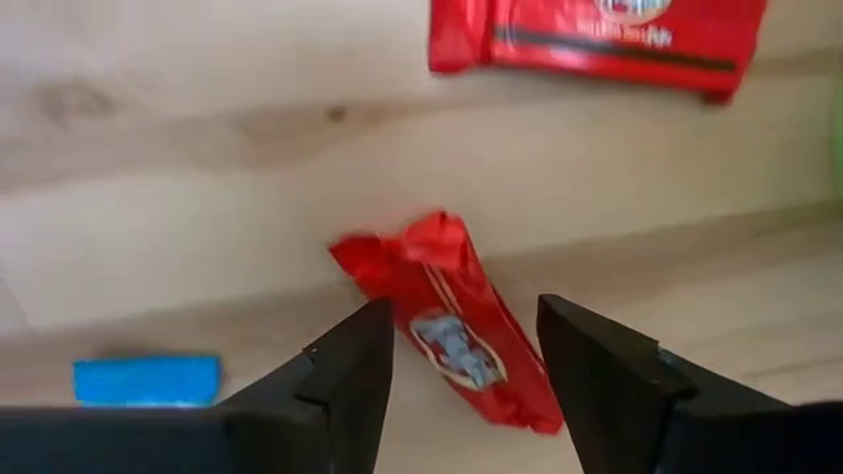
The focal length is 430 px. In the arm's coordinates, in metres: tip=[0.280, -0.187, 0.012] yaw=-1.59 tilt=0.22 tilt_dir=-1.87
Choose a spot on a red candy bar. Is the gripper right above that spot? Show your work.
Red candy bar: pixel (455, 344)
Where the gripper would land: (453, 295)
Offset right in the image ~ 0.001 m
Offset up in the image ~ -0.017 m
Image right, in the arm's axes = (cos(yaw), sin(yaw)) = (cos(-1.59), sin(-1.59)) = (-0.019, -1.000)
Image up, in the arm's axes = (-sin(yaw), cos(yaw)) = (1.000, -0.019)
Move = offset right * image right + offset up * image up = 0.001 * (-0.019, -1.000) + (-0.017) * (1.000, -0.019) = (-0.017, -0.001) m
Target = tip + move = (0.280, -0.187) + (-0.017, -0.001) = (0.263, -0.188) m
Distance to move = sqrt((-0.017)**2 + (-0.001)**2) = 0.017 m
Lined up (within 0.02 m)? 0.017 < 0.02, so yes
